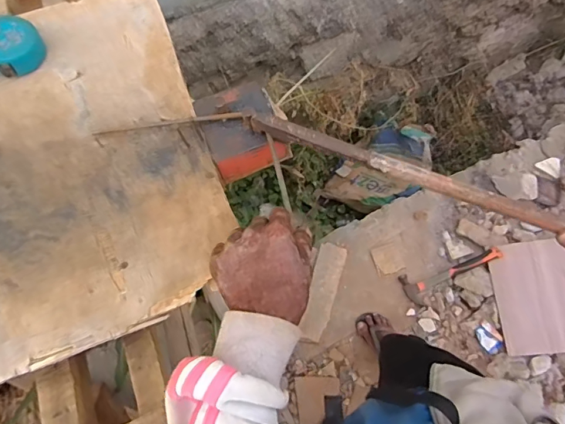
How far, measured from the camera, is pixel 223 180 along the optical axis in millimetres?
590

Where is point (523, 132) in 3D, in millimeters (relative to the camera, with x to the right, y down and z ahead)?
(1178, -388, 2168)

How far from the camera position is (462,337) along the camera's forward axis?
1.377m

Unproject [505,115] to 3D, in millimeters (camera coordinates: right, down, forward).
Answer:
(1103, -479, 2192)

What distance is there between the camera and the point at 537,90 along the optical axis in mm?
2282

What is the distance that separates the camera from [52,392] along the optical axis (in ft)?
1.689

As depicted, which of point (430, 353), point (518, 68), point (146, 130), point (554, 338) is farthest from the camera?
point (518, 68)

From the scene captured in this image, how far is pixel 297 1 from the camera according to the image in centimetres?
157.1

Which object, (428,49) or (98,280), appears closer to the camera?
(98,280)

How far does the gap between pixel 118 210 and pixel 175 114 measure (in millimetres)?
145

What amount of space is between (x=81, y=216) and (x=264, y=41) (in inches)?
48.57

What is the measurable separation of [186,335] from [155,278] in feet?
1.008

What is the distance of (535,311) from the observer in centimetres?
134.2

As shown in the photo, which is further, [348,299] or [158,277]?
[348,299]

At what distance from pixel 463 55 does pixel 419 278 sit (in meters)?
1.206

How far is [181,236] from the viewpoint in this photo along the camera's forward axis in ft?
1.704

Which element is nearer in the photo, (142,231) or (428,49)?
(142,231)

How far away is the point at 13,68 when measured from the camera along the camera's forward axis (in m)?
0.609

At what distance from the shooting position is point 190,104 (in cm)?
59.3

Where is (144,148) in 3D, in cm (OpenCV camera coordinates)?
(-17.2, -7.9, 57.2)

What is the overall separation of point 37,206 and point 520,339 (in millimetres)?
1331

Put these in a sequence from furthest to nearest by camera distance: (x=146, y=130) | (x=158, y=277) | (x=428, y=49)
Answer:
1. (x=428, y=49)
2. (x=146, y=130)
3. (x=158, y=277)

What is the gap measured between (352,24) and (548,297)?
1165 mm
